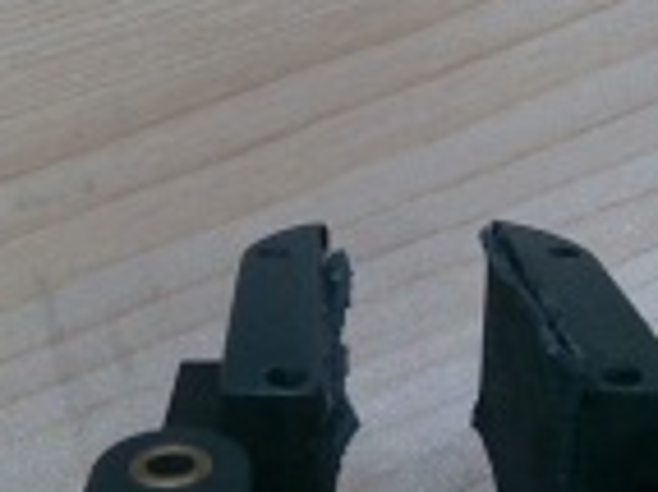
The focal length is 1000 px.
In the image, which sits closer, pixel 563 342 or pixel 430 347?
pixel 563 342

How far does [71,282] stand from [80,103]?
3.4cm

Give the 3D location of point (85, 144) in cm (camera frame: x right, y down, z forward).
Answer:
(-4.1, -1.7, 16.6)

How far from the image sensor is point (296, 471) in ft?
0.259

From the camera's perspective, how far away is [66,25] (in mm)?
178

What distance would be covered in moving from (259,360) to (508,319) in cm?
2.5

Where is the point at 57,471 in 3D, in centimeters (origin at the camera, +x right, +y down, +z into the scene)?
(-3.8, 3.2, 14.0)

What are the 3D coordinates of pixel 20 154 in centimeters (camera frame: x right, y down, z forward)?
(-5.2, -1.5, 16.6)

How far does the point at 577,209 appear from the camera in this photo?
0.506 ft

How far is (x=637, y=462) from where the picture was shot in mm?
77

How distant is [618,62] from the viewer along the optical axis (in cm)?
16.6

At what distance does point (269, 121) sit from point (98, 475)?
0.101 m

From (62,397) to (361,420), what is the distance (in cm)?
4.4

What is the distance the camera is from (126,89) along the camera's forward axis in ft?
0.558

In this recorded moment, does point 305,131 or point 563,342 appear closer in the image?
point 563,342

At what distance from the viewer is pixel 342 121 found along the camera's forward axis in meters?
0.164

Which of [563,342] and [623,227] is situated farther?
[623,227]

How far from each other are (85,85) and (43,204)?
0.94 inches

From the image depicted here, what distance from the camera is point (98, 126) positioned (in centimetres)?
16.7

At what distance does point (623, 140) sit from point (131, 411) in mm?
87

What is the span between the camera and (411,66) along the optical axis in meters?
0.169
